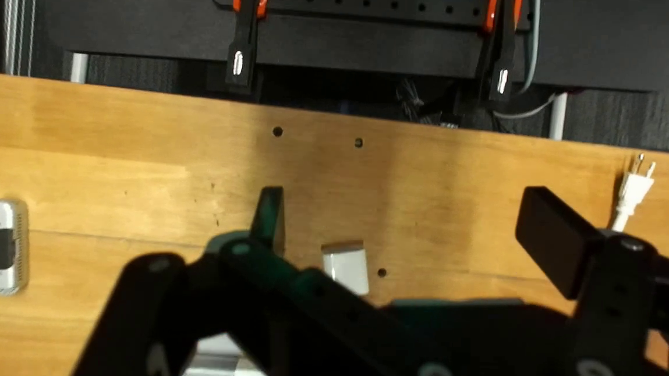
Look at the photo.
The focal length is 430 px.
Q1. Tell me how far into the scene the wooden worktop at (x=133, y=172) sits, measured from the camera. Give it in cm.
A1. Approx. 41.7 cm

Q2. Tell me how far into the scene the spot at pixel (x=339, y=295) sits, measured from the camera. Give it in cm.
A2. Approx. 8.7 cm

Q3. Tell me how far into the scene the spot at pixel (x=24, y=42) sits, measured from the camera. Give it in cm.
A3. Approx. 109.9 cm

Q4. Tell me how far into the scene the spot at pixel (x=339, y=212) sits, measured from the camera. Give it in cm.
A4. Approx. 43.0 cm

Q5. Tell me how far into the scene the spot at pixel (x=79, y=246) sits, measured from the camera. Give it in cm.
A5. Approx. 42.0 cm

Q6. Tell me how far into the scene the spot at pixel (x=180, y=87) sits, measured from the camera. Give it in cm.
A6. Approx. 115.5 cm

Q7. the depth at the spot at pixel (x=624, y=124) in cm?
A7. Approx. 113.6 cm

Q8. Give me the depth of the spot at pixel (x=359, y=351). Give it in cm.
A8. Approx. 7.2 cm

